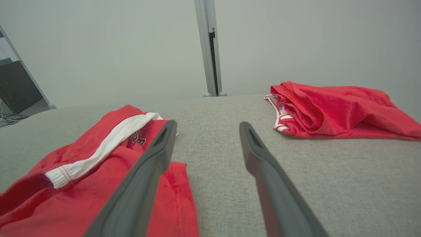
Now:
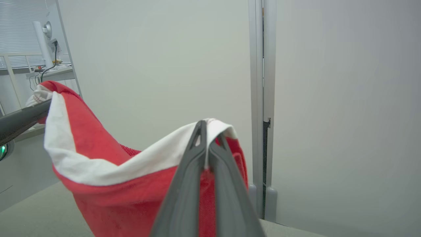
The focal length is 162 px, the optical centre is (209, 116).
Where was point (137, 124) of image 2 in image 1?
[85, 62]
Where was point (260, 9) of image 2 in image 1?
out of view
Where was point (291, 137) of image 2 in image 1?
[232, 41]
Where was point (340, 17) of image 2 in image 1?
out of view
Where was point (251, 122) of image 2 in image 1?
[198, 34]
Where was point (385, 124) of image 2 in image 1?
[297, 16]
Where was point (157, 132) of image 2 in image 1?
[109, 65]
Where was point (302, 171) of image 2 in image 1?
[244, 71]
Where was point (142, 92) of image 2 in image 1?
[82, 21]
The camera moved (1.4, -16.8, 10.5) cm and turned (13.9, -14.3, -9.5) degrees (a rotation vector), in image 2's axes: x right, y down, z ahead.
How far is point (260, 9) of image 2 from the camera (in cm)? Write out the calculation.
Same point in image 1: out of view, so can't triangulate
Estimated depth ≈ 44.4 cm
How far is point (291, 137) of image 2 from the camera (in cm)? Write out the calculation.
Same point in image 1: (232, 41)
Lens distortion: small
Without the rotation = (232, 41) rotated by (-13.9, 14.3, 9.5) degrees = (281, 89)
Parallax in y = 89 − 137 = -48 px
Pixels from centre = 89 − 116 = -27 px
Depth = (focal length × move down − pixels from centre × move ahead) ÷ parallax = (162 × (-16.8) − (-27) × 10.5) ÷ (-48) = (-2721.6 − (-283.5)) ÷ (-48) = -2438.1 ÷ (-48) = 50.8 cm
